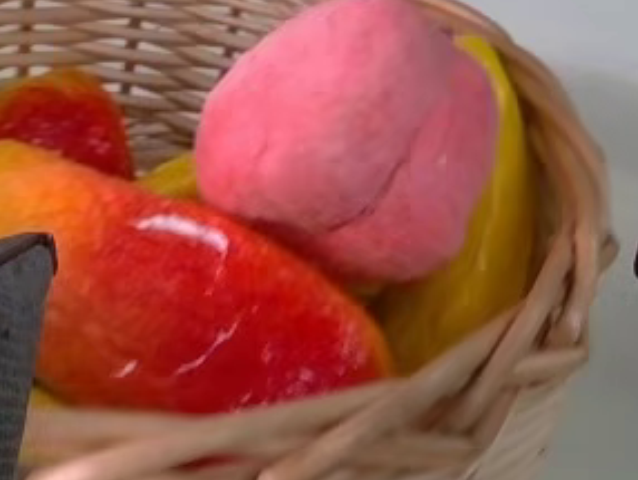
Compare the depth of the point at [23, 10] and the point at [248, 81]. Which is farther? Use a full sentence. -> In this photo, of the point at [23, 10] and the point at [248, 81], the more distant one is the point at [23, 10].
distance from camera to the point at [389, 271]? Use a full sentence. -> From the lens, the point at [389, 271] is about 19.1 centimeters away.
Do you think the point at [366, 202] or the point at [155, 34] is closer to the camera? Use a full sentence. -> Between the point at [366, 202] and the point at [155, 34], the lens is nearest to the point at [366, 202].
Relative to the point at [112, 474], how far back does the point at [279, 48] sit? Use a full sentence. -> The depth gap between the point at [112, 474] and the farther point at [279, 48] is 6.7 centimeters.
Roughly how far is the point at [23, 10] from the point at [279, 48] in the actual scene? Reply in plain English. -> Straight-line distance, the point at [23, 10] to the point at [279, 48]: 10.9 centimeters.
